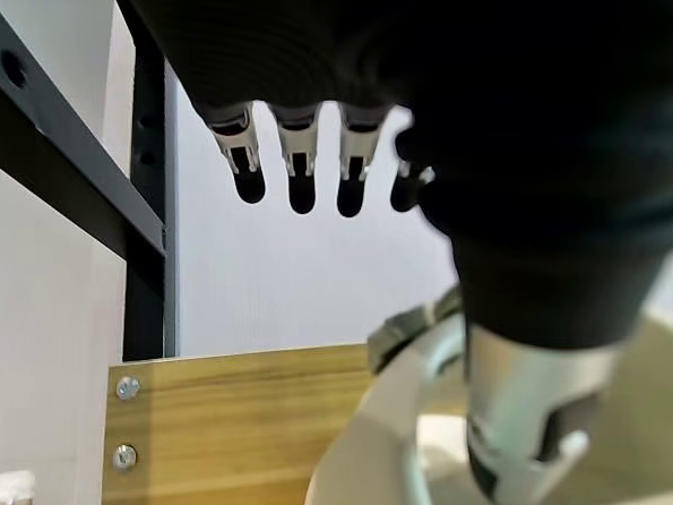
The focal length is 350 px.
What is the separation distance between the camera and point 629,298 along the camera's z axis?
54 millimetres

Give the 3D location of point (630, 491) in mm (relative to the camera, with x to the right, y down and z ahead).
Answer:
(97, 79, 108)

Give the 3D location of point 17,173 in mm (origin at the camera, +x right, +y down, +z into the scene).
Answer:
(-94, -23, 108)

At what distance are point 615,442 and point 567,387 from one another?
0.094 m

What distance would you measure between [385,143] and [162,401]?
0.745 feet

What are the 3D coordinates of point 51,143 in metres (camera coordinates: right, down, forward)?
(-0.078, -0.030, 0.101)

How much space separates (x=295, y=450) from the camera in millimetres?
115

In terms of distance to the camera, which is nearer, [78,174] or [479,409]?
[479,409]

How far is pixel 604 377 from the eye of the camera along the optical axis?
0.221 feet

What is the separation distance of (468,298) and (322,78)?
51 millimetres

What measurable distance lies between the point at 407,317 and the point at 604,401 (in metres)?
0.089

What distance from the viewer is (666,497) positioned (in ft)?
0.405

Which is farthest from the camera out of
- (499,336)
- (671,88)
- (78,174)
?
(78,174)

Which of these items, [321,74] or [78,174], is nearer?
[321,74]

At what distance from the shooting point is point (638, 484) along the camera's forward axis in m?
0.109

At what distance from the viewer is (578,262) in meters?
0.047

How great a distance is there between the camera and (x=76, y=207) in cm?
13.4

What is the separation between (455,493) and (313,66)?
0.110 meters

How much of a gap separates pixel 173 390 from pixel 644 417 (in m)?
0.182

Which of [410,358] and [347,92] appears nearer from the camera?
[347,92]

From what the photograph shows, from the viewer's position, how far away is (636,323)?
0.205 feet

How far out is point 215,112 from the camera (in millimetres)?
102

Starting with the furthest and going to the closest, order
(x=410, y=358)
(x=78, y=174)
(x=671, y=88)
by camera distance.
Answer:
(x=78, y=174) → (x=410, y=358) → (x=671, y=88)
